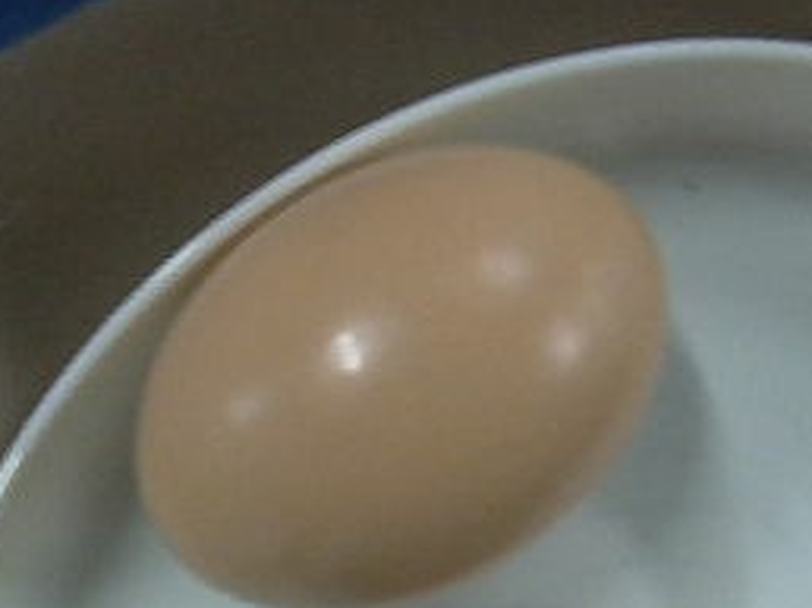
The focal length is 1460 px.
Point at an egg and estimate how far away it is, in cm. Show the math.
Location: (413, 363)
Endpoints: (164, 534), (641, 216)
Apparent span = √((641 - 164)² + (534 - 216)²) = 573 px
Real span ≈ 5.8 cm
Distance = focal length · real span / apparent span = 1460 · 5.8 / 573 = 14.8 cm
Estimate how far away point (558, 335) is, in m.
0.141
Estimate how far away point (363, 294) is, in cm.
14.0
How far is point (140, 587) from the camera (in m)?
0.169
